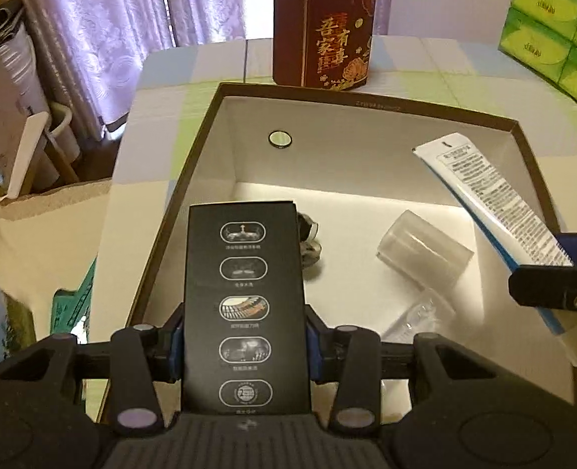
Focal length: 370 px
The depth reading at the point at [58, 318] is 21.2 inches.
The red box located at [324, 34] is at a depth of 13.6 inches.
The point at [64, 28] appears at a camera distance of 41.0 inches.
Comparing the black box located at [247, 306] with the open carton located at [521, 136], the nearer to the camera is the black box.
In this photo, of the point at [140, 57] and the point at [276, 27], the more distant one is the point at [140, 57].
